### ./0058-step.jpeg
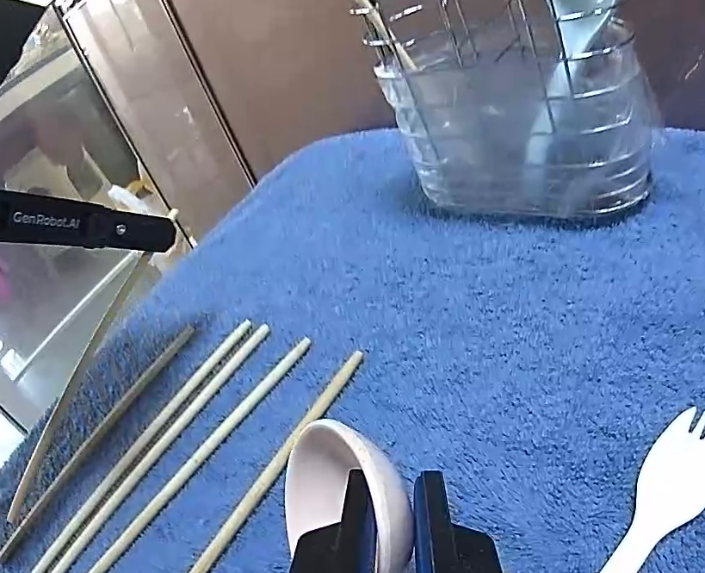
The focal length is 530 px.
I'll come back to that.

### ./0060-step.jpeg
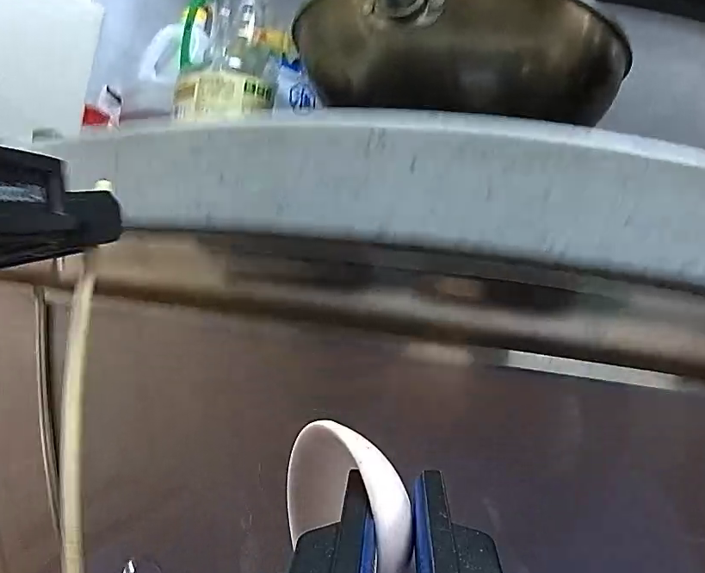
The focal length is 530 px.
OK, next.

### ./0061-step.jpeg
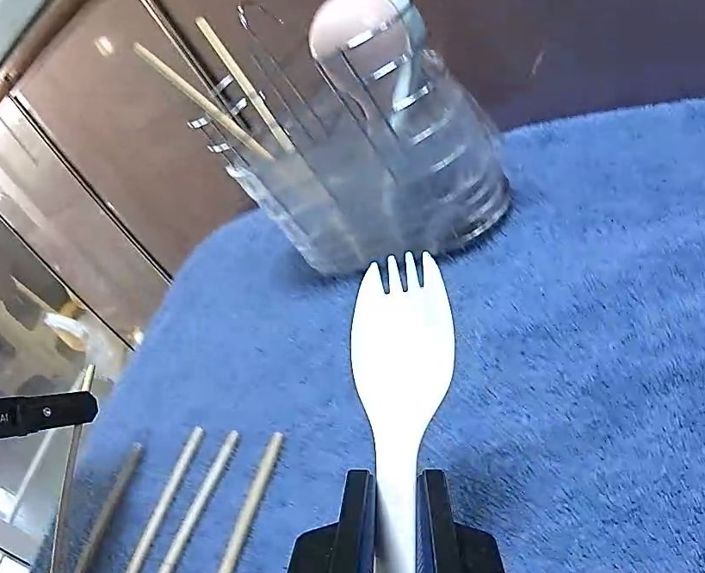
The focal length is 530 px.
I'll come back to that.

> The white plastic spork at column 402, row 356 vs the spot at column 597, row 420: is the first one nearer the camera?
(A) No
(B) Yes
B
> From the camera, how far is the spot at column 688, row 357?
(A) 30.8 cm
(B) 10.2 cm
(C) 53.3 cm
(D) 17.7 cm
D
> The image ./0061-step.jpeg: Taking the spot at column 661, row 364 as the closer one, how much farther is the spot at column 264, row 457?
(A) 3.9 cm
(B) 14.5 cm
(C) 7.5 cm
C
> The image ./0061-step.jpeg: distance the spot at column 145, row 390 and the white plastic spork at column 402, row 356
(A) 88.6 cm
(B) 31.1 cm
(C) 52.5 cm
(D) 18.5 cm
B
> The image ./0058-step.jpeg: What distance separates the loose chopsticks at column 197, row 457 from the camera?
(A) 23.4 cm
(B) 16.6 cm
A
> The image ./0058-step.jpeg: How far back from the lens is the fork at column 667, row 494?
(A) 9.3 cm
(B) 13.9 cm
B
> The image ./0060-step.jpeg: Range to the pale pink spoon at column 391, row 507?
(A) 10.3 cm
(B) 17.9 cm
A
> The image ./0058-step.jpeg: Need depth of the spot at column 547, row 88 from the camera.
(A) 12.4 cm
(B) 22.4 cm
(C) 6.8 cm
B
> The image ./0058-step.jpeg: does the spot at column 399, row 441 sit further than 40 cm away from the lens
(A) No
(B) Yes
A
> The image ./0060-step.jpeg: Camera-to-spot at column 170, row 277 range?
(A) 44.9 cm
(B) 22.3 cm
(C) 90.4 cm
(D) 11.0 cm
B
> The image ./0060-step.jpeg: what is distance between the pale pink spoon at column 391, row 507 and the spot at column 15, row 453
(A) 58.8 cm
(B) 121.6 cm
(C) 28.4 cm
C
